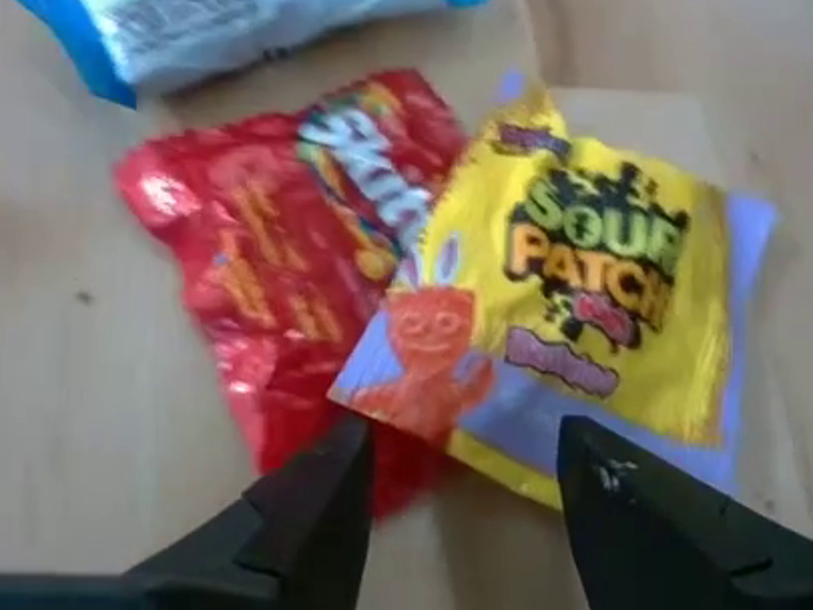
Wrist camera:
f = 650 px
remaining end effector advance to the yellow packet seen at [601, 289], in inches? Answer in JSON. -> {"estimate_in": 0.9}
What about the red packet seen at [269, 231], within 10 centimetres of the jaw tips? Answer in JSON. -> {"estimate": true}
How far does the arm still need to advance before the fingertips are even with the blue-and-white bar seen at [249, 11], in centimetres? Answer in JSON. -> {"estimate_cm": 4.9}
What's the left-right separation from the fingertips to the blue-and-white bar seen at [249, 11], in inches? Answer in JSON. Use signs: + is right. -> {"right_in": -1.7}
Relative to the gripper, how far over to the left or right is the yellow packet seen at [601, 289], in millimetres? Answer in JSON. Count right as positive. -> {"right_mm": 25}
